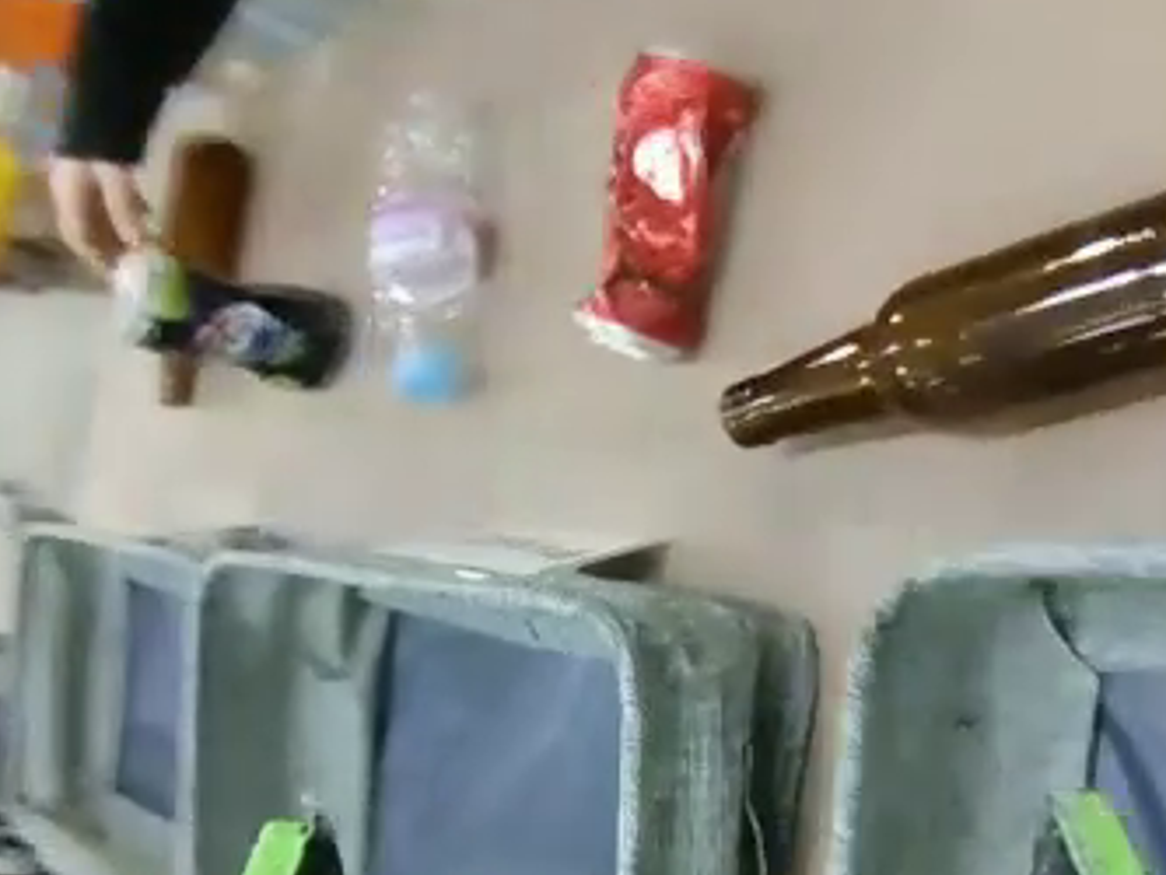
Input: Which way, right or left, would the black Pepsi can at (250,323) travel in the picture if someone kicked it straight at the shiny red crushed can at (670,204)?
Output: right
Input: Viewed from the camera, which direction does the black Pepsi can at (250,323) move if it trades places with the shiny red crushed can at (670,204): right or left?
Output: right
